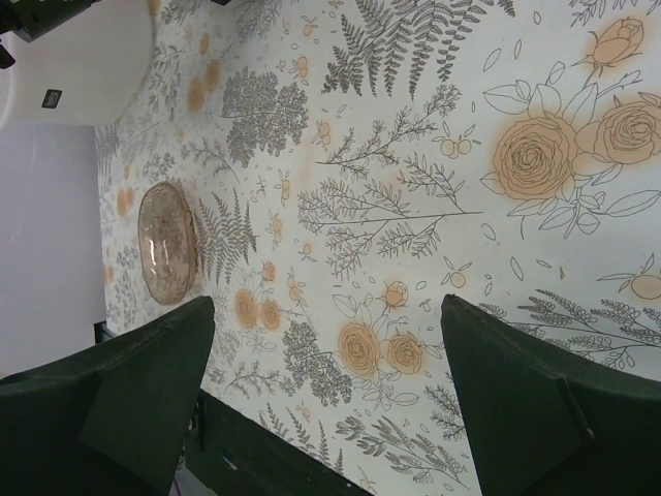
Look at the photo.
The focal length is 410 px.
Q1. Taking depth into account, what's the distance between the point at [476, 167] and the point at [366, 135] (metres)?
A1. 0.084

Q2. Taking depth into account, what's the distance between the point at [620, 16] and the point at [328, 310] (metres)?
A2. 0.241

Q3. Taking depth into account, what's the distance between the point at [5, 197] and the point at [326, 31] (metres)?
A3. 0.638

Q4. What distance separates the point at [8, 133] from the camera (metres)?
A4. 0.646

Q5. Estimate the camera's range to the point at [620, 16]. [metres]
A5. 0.173

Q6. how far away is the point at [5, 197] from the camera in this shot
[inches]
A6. 25.6

